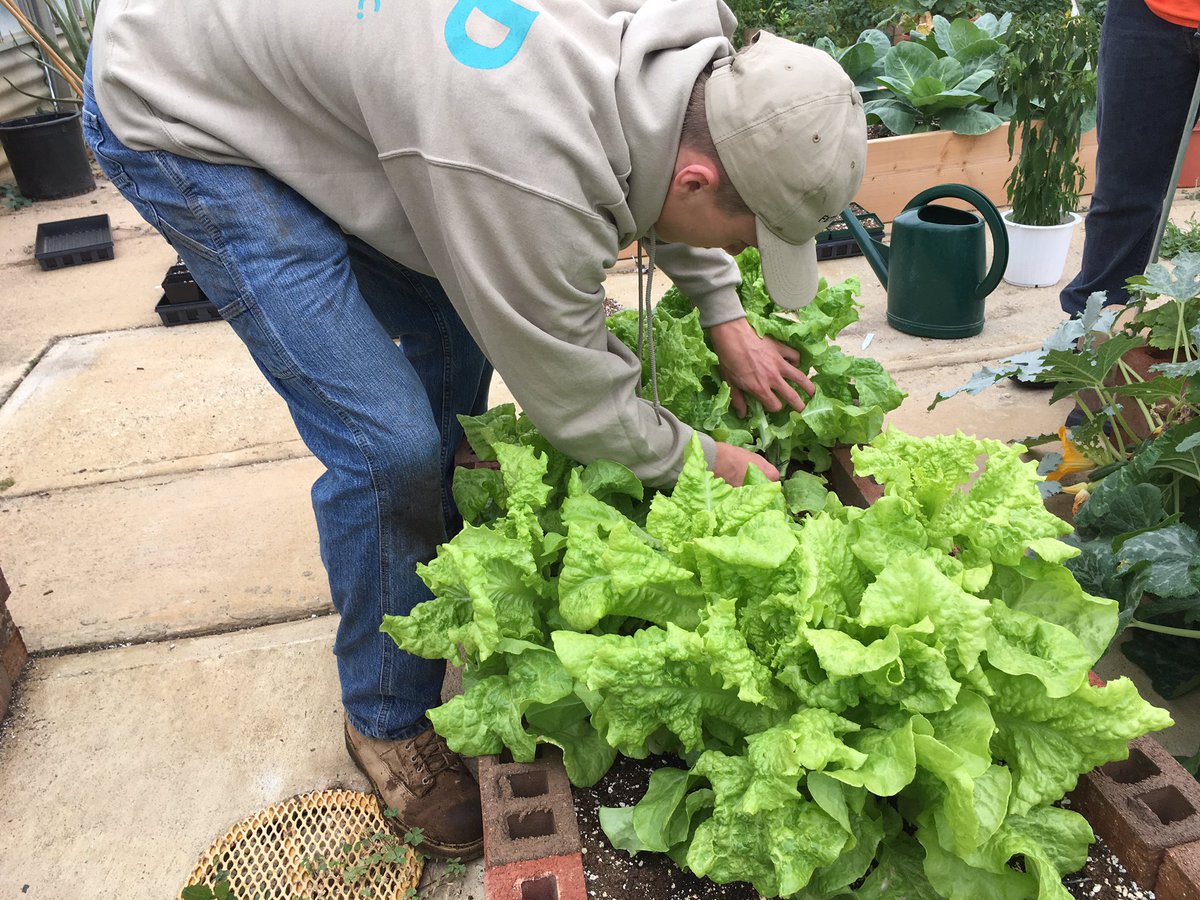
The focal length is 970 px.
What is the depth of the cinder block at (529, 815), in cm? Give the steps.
Endpoints: (488, 756), (503, 865)
Physical span ~ 14.6 cm
Span in pixels = sqrt((503 - 488)**2 + (865 - 756)**2) = 110 px
Depth = focal length * physical span / span in pixels = 970 * 14.6 / 110 = 128.7 cm
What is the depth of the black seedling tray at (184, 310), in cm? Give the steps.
Endpoints: (156, 311), (218, 311)
Physical span ~ 26.7 cm
Span in pixels = 218 - 156 = 62 px
Depth = focal length * physical span / span in pixels = 970 * 26.7 / 62 = 417.7 cm
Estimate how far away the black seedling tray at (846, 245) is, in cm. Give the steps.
Endpoints: (816, 244), (883, 236)
Physical span ~ 30.8 cm
Span in pixels = sqrt((883 - 816)**2 + (244 - 236)**2) = 67 px
Depth = focal length * physical span / span in pixels = 970 * 30.8 / 67 = 445.9 cm
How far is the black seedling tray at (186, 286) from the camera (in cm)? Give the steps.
Endpoints: (175, 264), (200, 302)
Physical span ~ 19.4 cm
Span in pixels = sqrt((200 - 175)**2 + (302 - 264)**2) = 45 px
Depth = focal length * physical span / span in pixels = 970 * 19.4 / 45 = 418.2 cm
